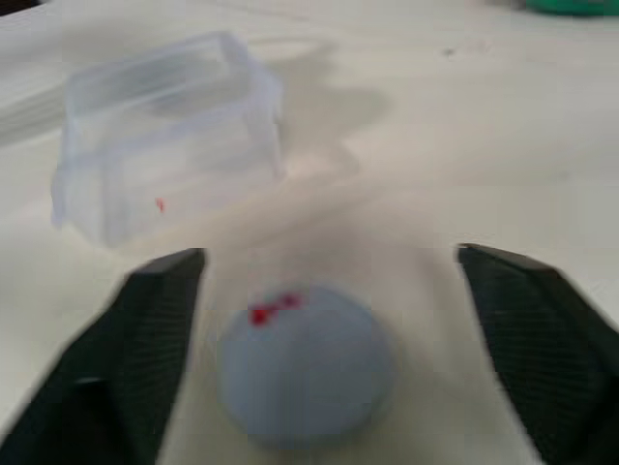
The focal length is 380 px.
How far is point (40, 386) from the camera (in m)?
0.06
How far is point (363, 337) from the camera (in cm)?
10.0
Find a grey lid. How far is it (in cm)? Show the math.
Position in the image: (305, 363)
Endpoints: (217, 387), (390, 347)
Apparent size = sqrt((390 - 217)**2 + (387 - 347)**2) = 178 px
Real size ~ 4.6 cm
Depth = focal length * real size / apparent size = 380 * 4.6 / 178 = 9.8 cm
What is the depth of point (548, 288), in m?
0.07
